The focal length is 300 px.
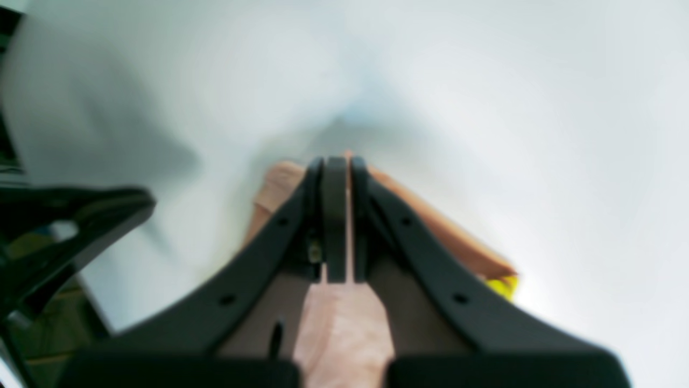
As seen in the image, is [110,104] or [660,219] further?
[110,104]

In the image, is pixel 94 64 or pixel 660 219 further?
pixel 94 64

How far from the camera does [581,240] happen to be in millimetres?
154

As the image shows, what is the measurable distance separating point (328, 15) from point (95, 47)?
0.771ft

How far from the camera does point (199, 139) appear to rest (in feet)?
0.780

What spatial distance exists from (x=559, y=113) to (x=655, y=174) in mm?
52

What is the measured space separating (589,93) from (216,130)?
0.241 metres

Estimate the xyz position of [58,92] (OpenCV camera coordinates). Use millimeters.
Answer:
(-287, -102, 291)

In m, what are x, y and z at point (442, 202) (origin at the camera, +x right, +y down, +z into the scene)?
(0.058, 0.005, 0.175)

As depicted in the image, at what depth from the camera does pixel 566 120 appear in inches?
6.04

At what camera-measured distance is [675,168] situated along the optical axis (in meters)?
0.140

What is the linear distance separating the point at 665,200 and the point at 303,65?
0.215 metres

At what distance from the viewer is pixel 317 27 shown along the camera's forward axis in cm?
19.7

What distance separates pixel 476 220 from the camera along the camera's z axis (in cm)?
17.0

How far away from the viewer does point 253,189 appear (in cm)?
22.2

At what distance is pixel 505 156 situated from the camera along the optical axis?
164 mm

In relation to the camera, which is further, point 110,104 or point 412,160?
point 110,104

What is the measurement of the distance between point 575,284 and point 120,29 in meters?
0.390

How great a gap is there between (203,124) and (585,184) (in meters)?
0.257

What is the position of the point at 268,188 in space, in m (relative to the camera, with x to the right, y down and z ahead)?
(-0.056, -0.004, 0.216)

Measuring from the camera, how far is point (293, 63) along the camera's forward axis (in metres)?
0.204
